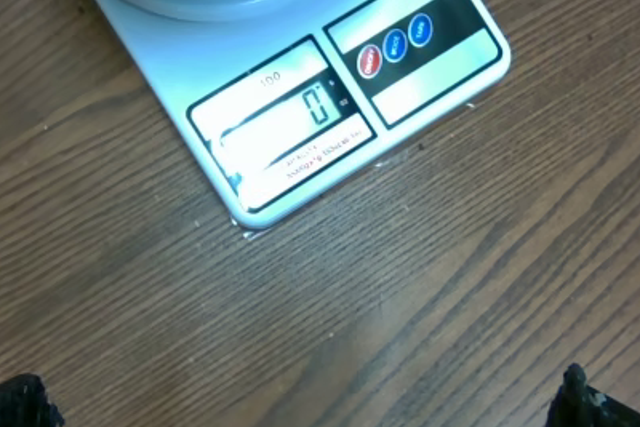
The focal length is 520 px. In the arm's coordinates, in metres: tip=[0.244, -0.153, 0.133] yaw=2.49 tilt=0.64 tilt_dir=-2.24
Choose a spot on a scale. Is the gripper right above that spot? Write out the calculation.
Scale: pixel (303, 67)
Going straight down, the gripper lands at: (299, 354)
Gap right in the picture ≈ 0.001 m
Gap up in the picture ≈ 0.126 m
Picture right, in the arm's axes = (cos(yaw), sin(yaw)) = (cos(2.49), sin(2.49)) = (-0.795, 0.606)
Picture up, in the arm's axes = (-sin(yaw), cos(yaw)) = (-0.606, -0.795)
Move = gap right × picture right + gap up × picture up = 0.001 × (-0.795, 0.606) + 0.126 × (-0.606, -0.795) = (-0.077, -0.100) m
New position = tip + move = (0.244, -0.153) + (-0.077, -0.100) = (0.167, -0.253) m
Length of the move = √((-0.077)² + (-0.100)²) = 0.126 m
Lined up (within 0.02 m)? 0.126 ≥ 0.02, so no
